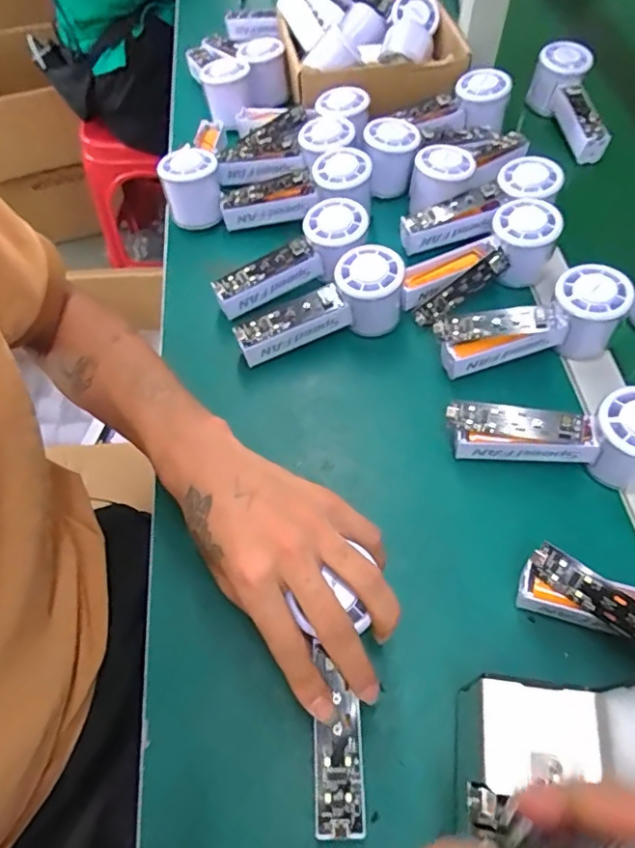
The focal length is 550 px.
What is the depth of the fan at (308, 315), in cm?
47.0
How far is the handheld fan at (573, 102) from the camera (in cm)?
62.6
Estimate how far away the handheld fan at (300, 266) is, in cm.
50.4
